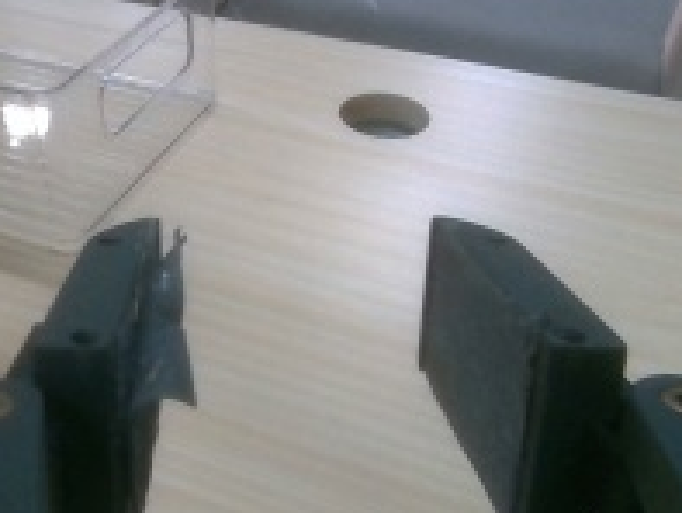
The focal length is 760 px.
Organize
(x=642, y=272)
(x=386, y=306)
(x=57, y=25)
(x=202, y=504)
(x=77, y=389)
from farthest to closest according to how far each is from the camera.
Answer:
(x=57, y=25)
(x=642, y=272)
(x=386, y=306)
(x=202, y=504)
(x=77, y=389)

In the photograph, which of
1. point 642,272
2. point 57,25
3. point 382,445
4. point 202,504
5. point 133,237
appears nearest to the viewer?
point 133,237

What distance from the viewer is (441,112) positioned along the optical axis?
42.9 cm

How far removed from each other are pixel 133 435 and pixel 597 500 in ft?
0.153

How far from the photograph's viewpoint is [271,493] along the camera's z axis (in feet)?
0.781

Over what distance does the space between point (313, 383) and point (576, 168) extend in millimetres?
197

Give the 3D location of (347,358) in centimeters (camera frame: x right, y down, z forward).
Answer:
(0.1, 3.8, 28.4)

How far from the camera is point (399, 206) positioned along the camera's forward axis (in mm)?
358

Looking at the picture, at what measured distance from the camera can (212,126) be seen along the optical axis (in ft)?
1.305

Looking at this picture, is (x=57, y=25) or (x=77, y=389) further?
(x=57, y=25)

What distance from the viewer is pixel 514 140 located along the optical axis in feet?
1.349

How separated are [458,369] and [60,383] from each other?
4.7cm

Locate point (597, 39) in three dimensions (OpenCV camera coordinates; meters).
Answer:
(0.644, -0.555, 2.017)

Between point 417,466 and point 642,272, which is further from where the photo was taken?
point 642,272

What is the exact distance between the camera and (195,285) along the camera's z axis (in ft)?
1.000

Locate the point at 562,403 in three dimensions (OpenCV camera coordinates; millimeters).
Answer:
(20, 14, 75)

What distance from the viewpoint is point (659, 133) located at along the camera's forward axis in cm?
42.8

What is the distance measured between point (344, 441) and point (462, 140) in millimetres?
204

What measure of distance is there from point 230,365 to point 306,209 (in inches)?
3.95

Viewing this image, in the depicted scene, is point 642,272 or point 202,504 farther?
point 642,272

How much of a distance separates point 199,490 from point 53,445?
17.7cm

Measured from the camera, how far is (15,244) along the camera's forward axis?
313 millimetres

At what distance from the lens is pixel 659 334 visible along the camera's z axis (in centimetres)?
30.9
